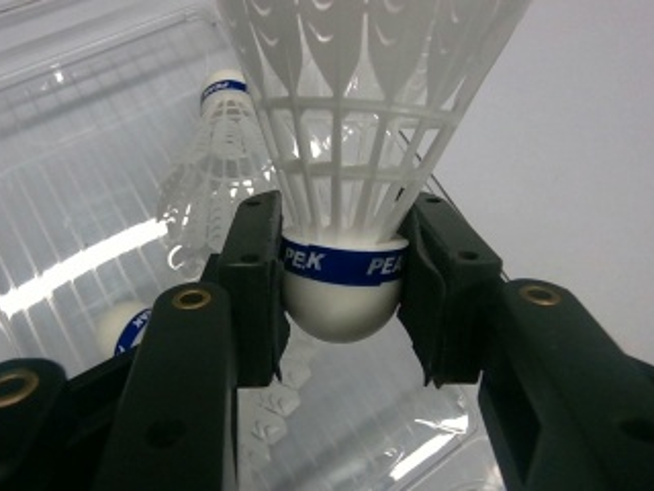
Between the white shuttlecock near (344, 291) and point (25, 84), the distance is 21 cm.
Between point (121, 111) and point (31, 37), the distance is 6 cm.
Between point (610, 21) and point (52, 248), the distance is 35 cm.
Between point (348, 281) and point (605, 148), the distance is 24 cm.
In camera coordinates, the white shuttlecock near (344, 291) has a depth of 9 cm.
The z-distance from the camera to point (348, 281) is 9 cm.
